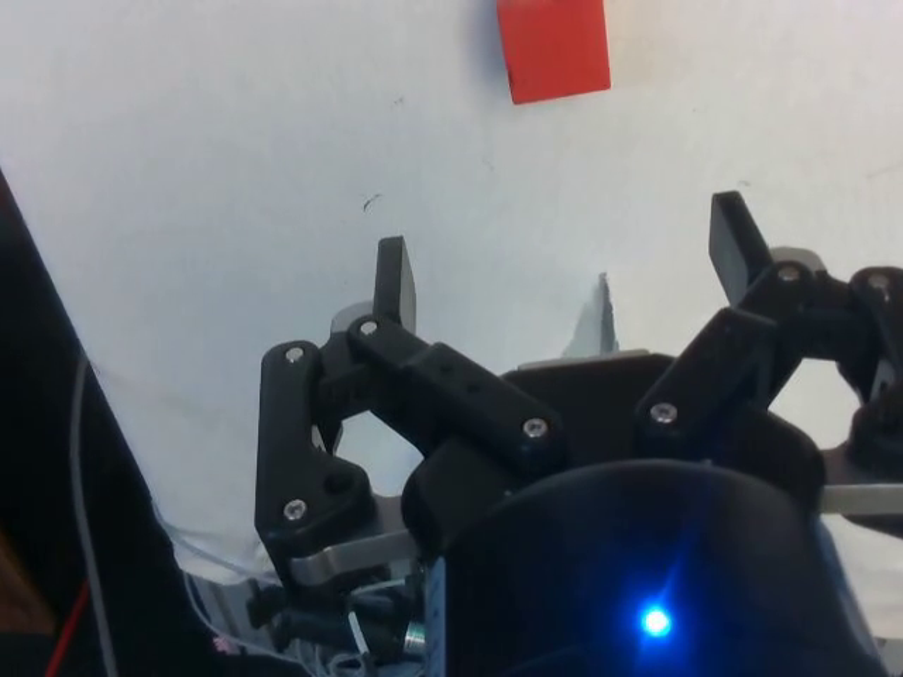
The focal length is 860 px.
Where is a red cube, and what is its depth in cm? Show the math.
Position in the image: (552, 51)
Opposite edges: (502, 53), (607, 41)
Size in pixels = sqrt((607 - 502)^2 + (53 - 41)^2) = 106 px
Real size ≈ 4.9 cm
Distance from the camera = focal length * real size / size in pixels = 860 * 4.9 / 106 = 39.8 cm
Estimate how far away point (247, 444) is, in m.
0.696
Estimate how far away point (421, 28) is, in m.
0.458
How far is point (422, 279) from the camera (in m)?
0.566
